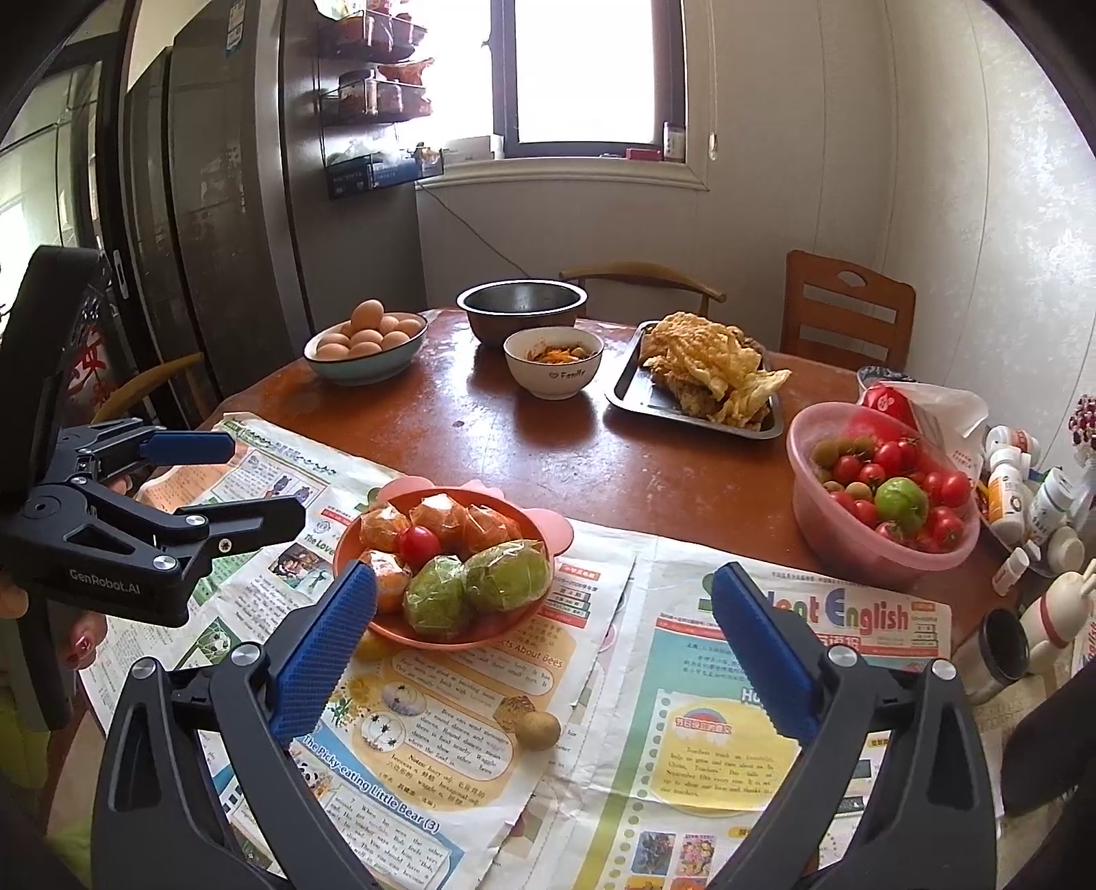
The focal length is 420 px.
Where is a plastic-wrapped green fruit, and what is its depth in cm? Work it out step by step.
Pixel: (507, 576)
Opposite edges: (466, 590), (551, 562)
Apparent size = √((551 - 466)² + (590 - 562)²) = 89 px
True size ≈ 5.3 cm
Depth = focal length · true size / apparent size = 420 · 5.3 / 89 = 25.0 cm
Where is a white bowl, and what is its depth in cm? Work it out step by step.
Pixel: (549, 381)
Opposite edges: (507, 363), (600, 363)
Apparent size = 600 - 507 = 93 px
True size ≈ 10.2 cm
Depth = focal length · true size / apparent size = 420 · 10.2 / 93 = 46.1 cm
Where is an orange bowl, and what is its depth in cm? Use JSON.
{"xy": [546, 526], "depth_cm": 29.7}
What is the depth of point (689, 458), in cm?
40.0
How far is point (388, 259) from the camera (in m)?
1.11
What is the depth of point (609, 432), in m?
0.43
